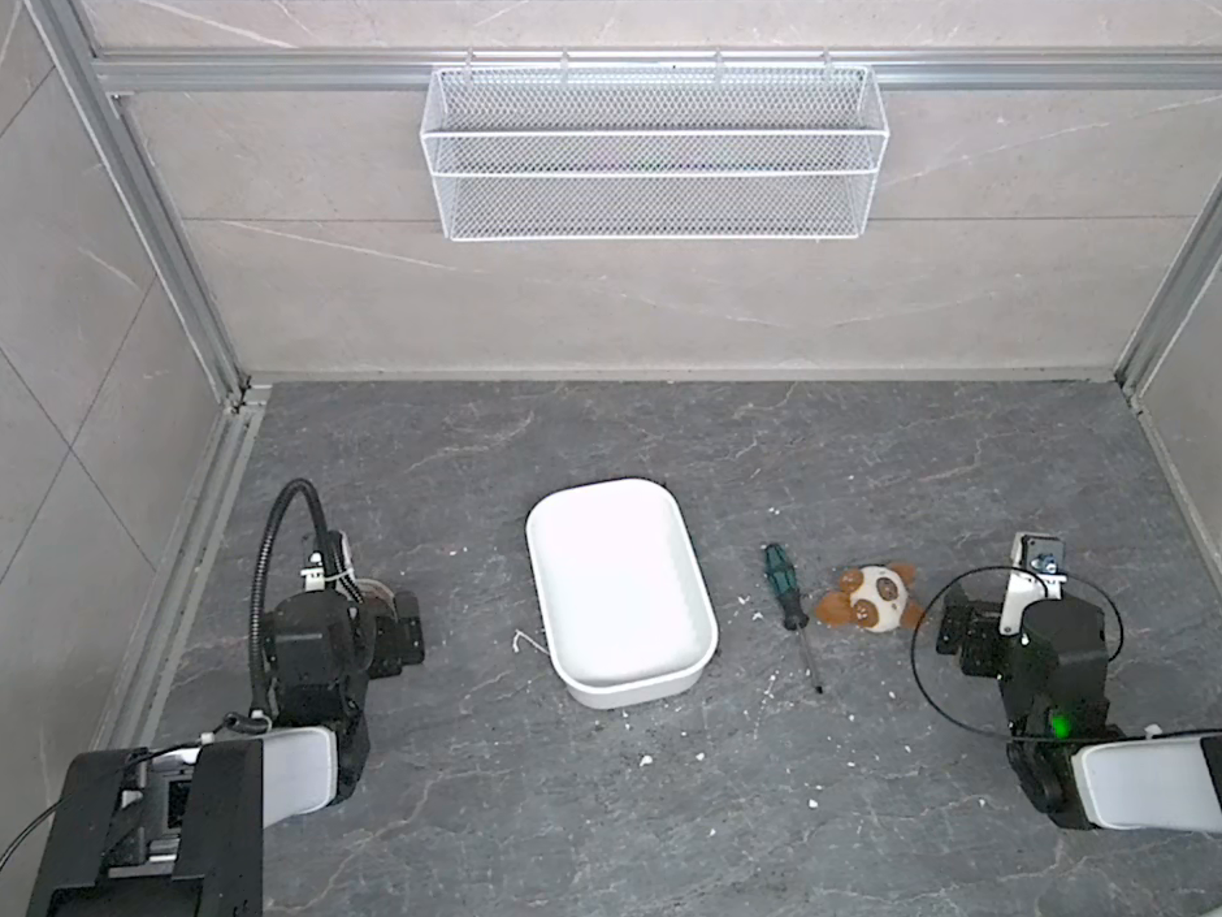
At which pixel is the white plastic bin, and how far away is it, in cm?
(628, 609), 101.3 cm
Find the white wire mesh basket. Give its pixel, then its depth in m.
(503, 161), 0.900 m
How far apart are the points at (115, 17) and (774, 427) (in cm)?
81.6
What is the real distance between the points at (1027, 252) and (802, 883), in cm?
75.3
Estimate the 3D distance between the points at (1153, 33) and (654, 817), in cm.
89.4
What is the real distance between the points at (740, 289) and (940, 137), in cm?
28.2
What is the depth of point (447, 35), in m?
0.92
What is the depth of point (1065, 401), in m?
1.22
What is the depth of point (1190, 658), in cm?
98.2
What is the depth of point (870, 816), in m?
0.88
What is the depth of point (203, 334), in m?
1.17
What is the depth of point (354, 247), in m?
1.11
